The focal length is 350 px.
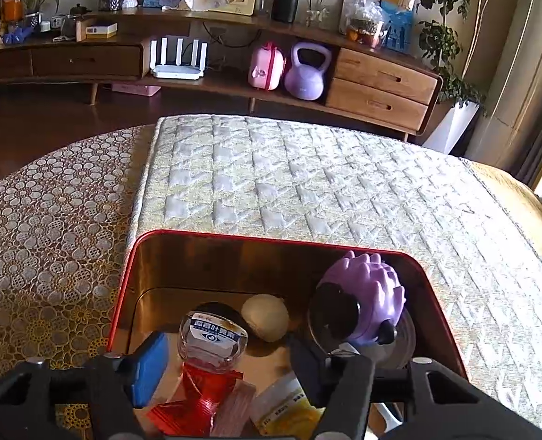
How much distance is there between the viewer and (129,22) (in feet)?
4.53

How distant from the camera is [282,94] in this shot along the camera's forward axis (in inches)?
60.79

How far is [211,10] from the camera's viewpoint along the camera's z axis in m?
1.46

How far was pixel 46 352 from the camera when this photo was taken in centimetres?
18.0

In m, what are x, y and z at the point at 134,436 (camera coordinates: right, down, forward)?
(-0.025, 0.041, 0.054)

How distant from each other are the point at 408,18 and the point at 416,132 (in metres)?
0.62

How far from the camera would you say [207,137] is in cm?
39.3

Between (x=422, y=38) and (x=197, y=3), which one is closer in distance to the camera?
(x=197, y=3)

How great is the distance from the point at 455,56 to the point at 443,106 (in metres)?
0.30

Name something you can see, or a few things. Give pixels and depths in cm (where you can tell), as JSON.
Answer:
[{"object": "red tin", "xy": [437, 314], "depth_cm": 19.4}, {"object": "wooden sideboard", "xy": [375, 80], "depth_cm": 147.6}, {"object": "small clear bottle", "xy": [213, 337]}]

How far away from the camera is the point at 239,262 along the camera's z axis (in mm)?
214

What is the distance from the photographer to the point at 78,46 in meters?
1.30

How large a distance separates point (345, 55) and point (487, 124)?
2.896ft

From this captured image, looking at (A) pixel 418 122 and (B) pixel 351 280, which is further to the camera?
(A) pixel 418 122

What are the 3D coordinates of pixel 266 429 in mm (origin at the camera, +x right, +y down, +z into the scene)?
(0, 97, 144)

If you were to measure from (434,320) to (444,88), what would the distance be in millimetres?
1635

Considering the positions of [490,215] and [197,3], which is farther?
[197,3]

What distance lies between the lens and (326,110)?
1.57m
